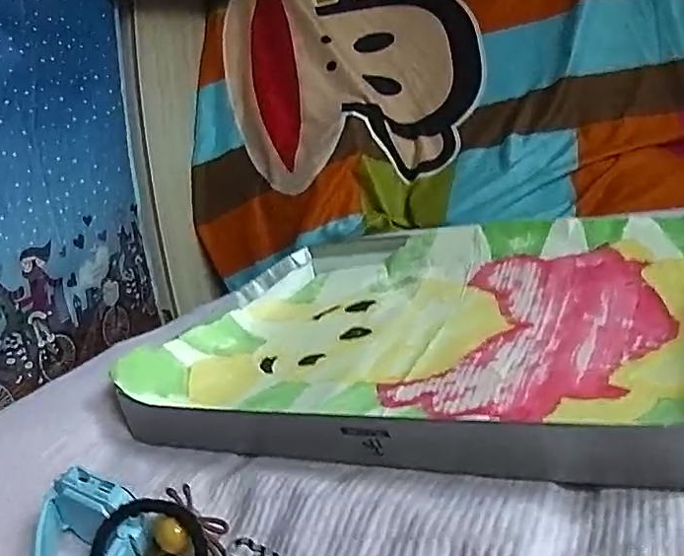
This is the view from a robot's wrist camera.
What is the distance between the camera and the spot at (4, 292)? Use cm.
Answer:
95.1 cm.
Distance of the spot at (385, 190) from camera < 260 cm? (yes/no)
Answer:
Yes.
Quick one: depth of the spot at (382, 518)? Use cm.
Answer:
21.6 cm.
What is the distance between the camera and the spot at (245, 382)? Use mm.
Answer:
380 mm.
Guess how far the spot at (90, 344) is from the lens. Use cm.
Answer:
113.5 cm.
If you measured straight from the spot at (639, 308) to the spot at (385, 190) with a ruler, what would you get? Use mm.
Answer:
1052 mm.
